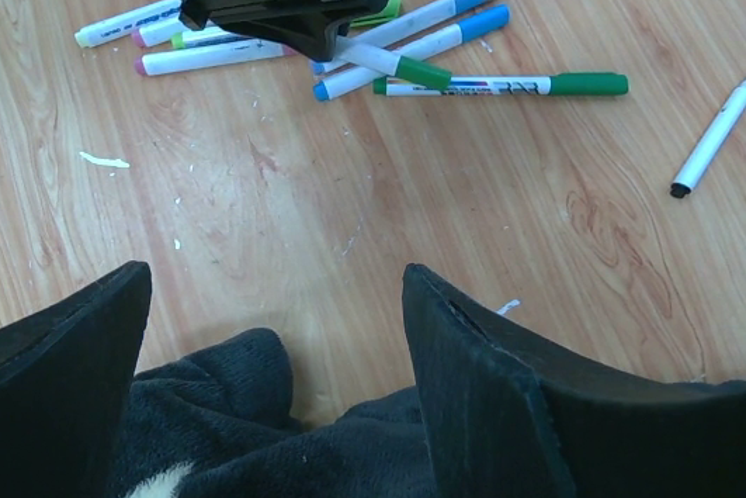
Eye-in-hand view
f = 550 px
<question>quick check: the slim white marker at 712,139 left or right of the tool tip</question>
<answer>Confirmed: right.</answer>
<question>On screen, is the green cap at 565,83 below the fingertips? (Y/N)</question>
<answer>N.</answer>
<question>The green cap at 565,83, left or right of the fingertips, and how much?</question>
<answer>Roughly 15.7 cm right for the green cap at 565,83.</answer>
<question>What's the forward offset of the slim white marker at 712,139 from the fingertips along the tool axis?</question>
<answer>The slim white marker at 712,139: 13.8 cm.</answer>
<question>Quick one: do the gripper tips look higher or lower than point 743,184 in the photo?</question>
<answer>The gripper tips are lower in the photo.</answer>
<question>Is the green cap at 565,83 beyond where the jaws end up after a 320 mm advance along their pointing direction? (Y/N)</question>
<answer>N</answer>
